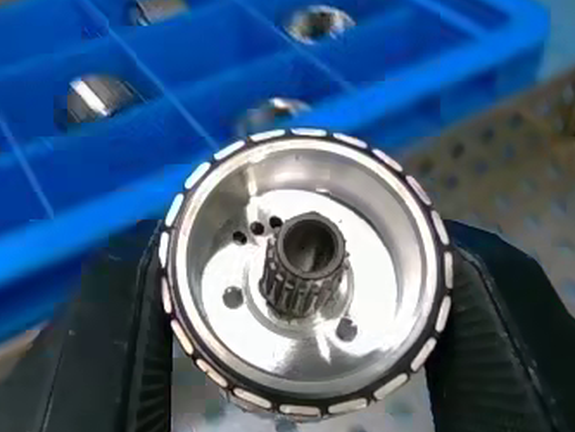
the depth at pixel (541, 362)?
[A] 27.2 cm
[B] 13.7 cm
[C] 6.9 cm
C
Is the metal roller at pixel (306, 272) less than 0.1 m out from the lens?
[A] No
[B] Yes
B
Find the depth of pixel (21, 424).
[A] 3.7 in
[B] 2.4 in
B
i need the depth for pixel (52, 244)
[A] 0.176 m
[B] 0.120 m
A
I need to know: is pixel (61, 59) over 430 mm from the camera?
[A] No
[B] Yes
A
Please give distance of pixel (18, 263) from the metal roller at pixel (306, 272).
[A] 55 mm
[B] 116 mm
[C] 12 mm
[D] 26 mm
B
